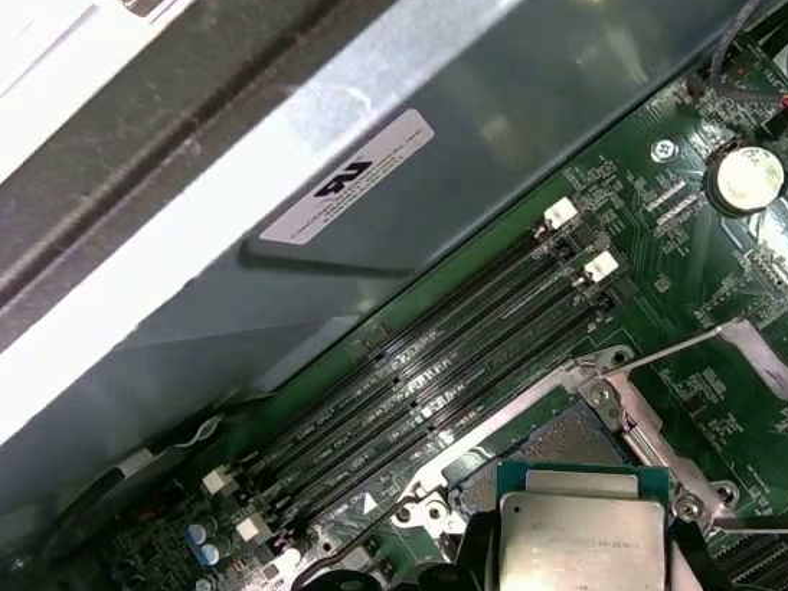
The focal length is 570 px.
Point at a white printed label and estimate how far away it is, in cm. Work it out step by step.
Location: (408, 131)
Opposite edges: (278, 241), (424, 120)
Apparent size = sqrt((424 - 278)**2 + (241 - 120)**2) = 190 px
True size ~ 3.0 cm
Depth = focal length * true size / apparent size = 570 * 3.0 / 190 = 9.0 cm
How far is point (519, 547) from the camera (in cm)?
14.7
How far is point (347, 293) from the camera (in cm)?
16.0
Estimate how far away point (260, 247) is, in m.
0.087
